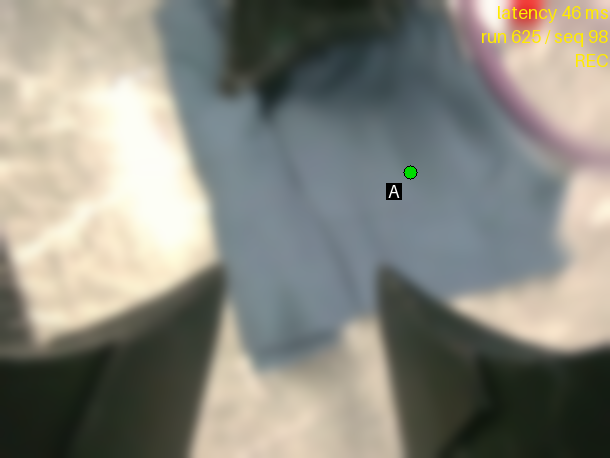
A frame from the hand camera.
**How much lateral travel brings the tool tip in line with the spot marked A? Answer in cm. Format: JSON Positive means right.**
{"right_cm": 7.8}

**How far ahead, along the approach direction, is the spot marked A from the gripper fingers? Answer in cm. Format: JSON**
{"estimate_cm": 13.3}

